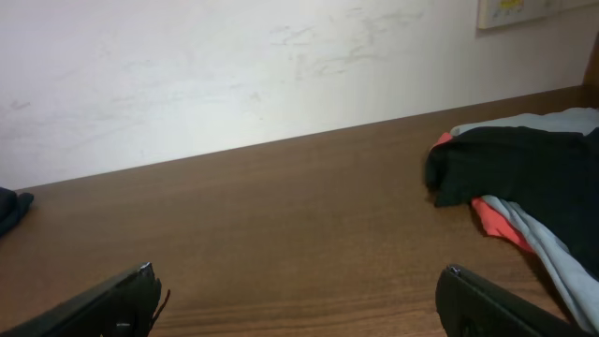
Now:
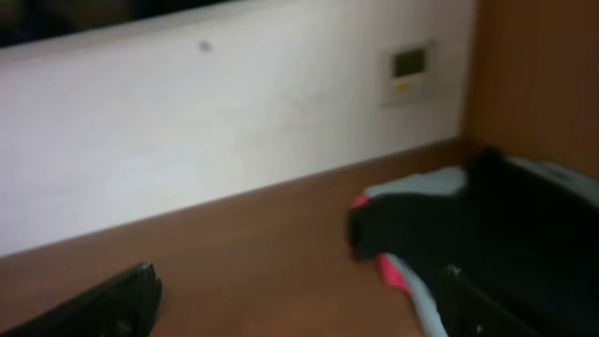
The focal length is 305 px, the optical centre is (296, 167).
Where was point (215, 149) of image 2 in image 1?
[269, 79]
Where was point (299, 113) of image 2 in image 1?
[370, 38]
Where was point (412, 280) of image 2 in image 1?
[529, 228]
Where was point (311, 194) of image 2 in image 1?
[378, 139]
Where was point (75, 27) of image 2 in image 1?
out of view
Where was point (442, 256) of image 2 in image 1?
[583, 202]
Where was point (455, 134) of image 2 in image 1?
[580, 82]
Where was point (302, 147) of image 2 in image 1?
[371, 84]
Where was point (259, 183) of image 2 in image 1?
[316, 127]
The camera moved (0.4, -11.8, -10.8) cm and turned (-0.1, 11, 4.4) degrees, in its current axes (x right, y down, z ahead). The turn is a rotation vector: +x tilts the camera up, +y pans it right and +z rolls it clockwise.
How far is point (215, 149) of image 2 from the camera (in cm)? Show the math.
Same point in image 1: (269, 79)
Lens distortion: small
With the camera's turn undone = (269, 79) rotated by (0.1, -11, -4.4) degrees = (201, 80)
Shift in y = 80 - 149 = -69 px
Pixels from centre = 80 - 167 = -87 px
Depth = (focal length * move down - pixels from centre * move ahead) / shift = (305 * (-11.8) - (-87) * (-10.8)) / (-69) = (-3599 - 939.6) / (-69) = -4538.6 / (-69) = 65.8 cm
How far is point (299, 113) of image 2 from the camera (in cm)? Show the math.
Same point in image 1: (370, 38)
Lens distortion: small
With the camera's turn undone = (370, 38) rotated by (0.1, -11, -4.4) degrees = (300, 38)
Shift in y = 38 - 113 = -75 px
Pixels from centre = 38 - 167 = -129 px
Depth = (focal length * move down - pixels from centre * move ahead) / shift = (305 * (-11.8) - (-129) * (-10.8)) / (-75) = (-3599 - 1393.2) / (-75) = -4992.2 / (-75) = 66.6 cm
